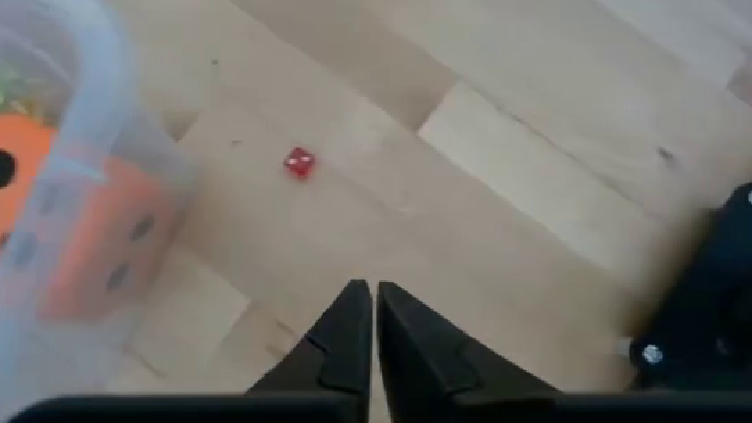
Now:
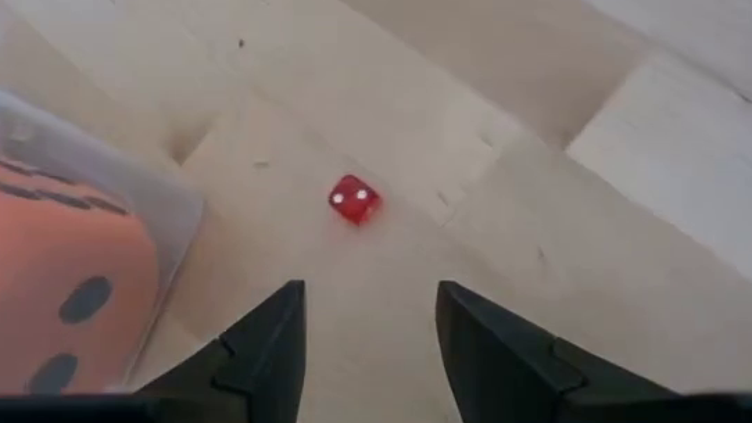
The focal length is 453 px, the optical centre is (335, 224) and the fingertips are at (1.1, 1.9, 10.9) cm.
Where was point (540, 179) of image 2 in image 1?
[404, 149]
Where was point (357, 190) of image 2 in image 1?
[303, 156]
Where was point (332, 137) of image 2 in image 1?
[282, 125]
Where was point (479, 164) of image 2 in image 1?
[370, 141]
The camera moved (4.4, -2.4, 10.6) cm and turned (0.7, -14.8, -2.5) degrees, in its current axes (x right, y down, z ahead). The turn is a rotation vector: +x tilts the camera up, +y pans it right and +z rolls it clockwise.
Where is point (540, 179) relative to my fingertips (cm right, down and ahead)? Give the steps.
In image 1: (404, 149)
Lens distortion: small
Without the rotation = (404, 149) rotated by (-0.7, 14.8, 2.5) degrees = (535, 155)
Parallax in y = 155 - 179 = -24 px
Pixels from centre = 155 - 224 = -69 px
Depth = (focal length · move down - pixels from centre · move ahead) / parallax = (453 · (-2.4) - (-69) · 10.6) / (-24) = (-1087.2 - (-731.4)) / (-24) = -355.8 / (-24) = 14.8 cm
Right of the camera = (x - centre x) · depth / focal length = (540 - 335) · 14.8 / 453 = 6.7 cm
Down from the camera = (y - centre y) · depth / focal length = (179 - 224) · 14.8 / 453 = -1.5 cm
Offset = (right, down, depth) - fingertips = (6.7, -1.5, 14.8) - (1.1, 1.9, 10.9) = (5.6, -3.4, 3.9) cm
Between the fingers? no
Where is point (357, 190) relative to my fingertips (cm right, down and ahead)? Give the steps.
In image 1: (303, 156)
Lens distortion: small
Without the rotation = (303, 156) rotated by (-0.7, 14.8, 2.5) degrees = (424, 162)
Parallax in x = 424 - 357 = 67 px
Pixels from centre = 424 - 335 = 89 px
Depth = (focal length · move right - pixels from centre · move ahead) / parallax = (453 · 4.4 - 89 · 10.6) / 67 = (1993.2 - 943.4) / 67 = 1049.8 / 67 = 15.7 cm
Right of the camera = (x - centre x) · depth / focal length = (357 - 335) · 15.7 / 453 = 0.8 cm
Down from the camera = (y - centre y) · depth / focal length = (190 - 224) · 15.7 / 453 = -1.2 cm
Offset = (right, down, depth) - fingertips = (0.8, -1.2, 15.7) - (1.1, 1.9, 10.9) = (-0.3, -3.1, 4.8) cm
Between the fingers? no
